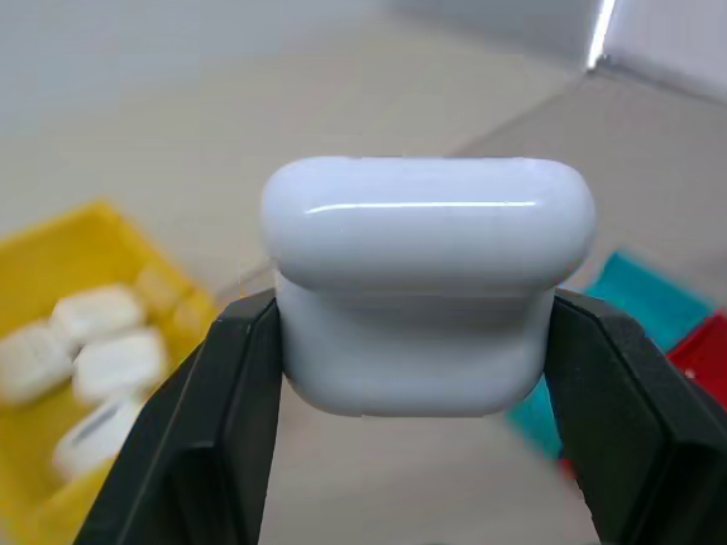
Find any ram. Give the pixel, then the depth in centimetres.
I can't find the ram in this picture.
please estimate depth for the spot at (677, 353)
28.6 cm from the camera.
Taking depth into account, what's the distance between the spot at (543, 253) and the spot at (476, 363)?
~2.5 cm
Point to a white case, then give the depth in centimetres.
(427, 277), 7.4 cm
